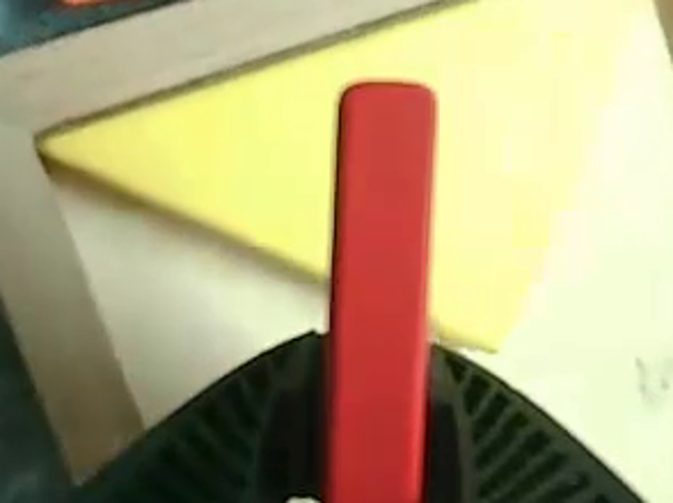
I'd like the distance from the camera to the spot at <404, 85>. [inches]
3.8 inches
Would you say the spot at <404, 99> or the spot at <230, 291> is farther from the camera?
The spot at <230, 291>
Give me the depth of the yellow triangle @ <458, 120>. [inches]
5.6 inches
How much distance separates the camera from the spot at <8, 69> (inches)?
4.8 inches
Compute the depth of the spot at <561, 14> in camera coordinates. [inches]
5.8 inches
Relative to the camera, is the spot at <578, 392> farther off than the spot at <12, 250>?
Yes
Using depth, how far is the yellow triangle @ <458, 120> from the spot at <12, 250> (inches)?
2.4 inches
